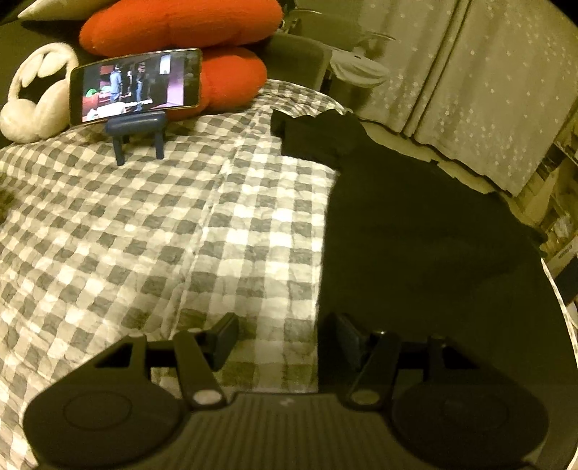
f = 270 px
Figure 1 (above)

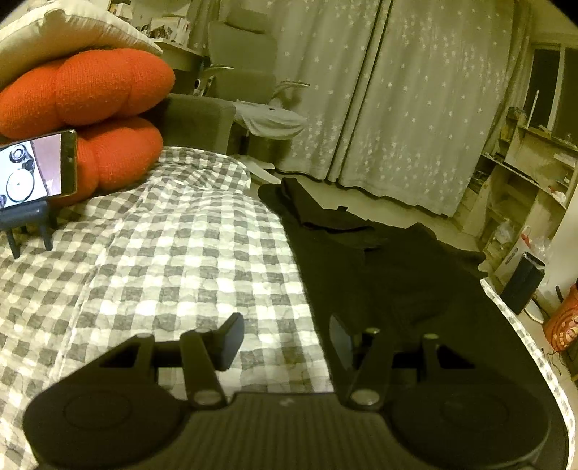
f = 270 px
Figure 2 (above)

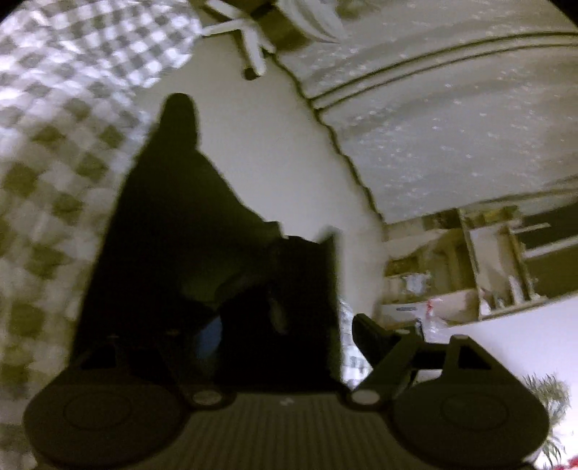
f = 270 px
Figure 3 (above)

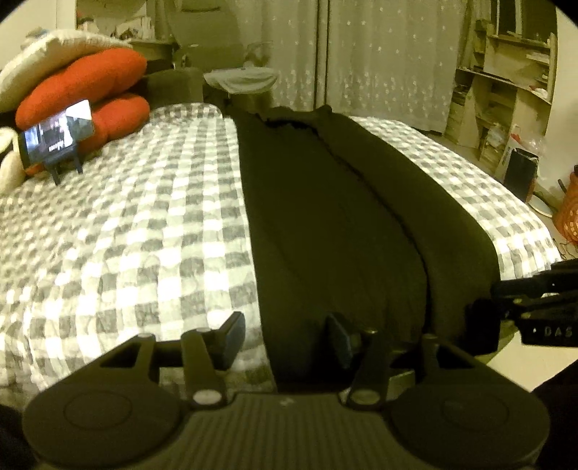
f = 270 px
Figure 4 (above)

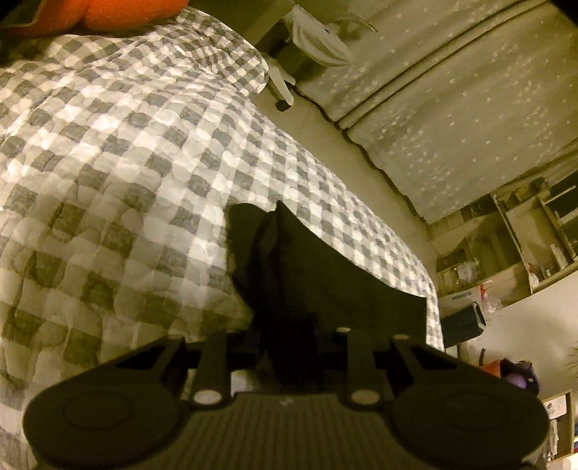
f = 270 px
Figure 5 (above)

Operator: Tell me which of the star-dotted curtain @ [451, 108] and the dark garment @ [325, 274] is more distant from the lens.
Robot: the star-dotted curtain
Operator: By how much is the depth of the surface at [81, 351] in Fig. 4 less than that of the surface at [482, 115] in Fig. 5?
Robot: 1160 mm
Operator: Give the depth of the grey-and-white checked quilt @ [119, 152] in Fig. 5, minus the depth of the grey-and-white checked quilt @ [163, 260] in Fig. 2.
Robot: -110 mm
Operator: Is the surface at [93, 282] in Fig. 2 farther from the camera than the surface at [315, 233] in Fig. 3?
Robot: no
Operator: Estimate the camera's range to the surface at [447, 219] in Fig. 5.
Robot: 2032 mm
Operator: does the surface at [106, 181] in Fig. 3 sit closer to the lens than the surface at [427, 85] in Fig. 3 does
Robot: yes
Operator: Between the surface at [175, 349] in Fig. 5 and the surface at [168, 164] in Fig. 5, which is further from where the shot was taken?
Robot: the surface at [168, 164] in Fig. 5
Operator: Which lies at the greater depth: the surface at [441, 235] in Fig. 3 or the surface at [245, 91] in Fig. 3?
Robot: the surface at [441, 235] in Fig. 3
